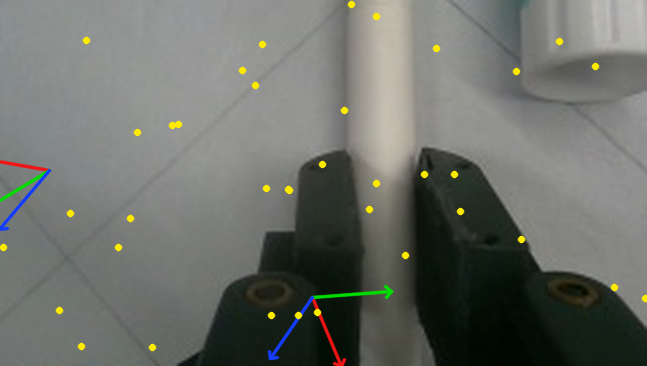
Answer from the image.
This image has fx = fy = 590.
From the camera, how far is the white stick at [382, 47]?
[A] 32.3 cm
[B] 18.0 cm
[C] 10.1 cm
[C]
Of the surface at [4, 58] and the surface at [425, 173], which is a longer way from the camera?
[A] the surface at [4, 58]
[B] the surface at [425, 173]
[A]
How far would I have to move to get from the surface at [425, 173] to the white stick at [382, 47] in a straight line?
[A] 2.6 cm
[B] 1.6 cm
[A]
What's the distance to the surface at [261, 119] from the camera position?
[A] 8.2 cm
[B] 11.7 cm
[B]
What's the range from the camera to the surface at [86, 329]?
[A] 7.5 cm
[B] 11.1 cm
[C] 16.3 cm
[B]
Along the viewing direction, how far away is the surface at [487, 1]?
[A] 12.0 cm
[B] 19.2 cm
[A]
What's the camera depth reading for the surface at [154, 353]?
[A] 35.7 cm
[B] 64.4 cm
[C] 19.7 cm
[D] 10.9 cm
[D]
